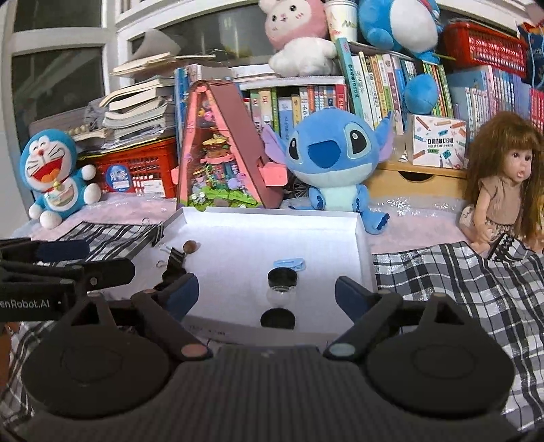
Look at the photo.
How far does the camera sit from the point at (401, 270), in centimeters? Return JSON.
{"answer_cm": 27.9}
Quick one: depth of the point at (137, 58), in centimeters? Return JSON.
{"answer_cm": 44.9}
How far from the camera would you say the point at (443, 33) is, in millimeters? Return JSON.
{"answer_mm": 358}
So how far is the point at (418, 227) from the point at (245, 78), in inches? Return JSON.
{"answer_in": 16.7}
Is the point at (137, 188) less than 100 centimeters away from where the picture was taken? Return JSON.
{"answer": true}
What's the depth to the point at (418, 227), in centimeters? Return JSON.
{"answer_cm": 36.3}
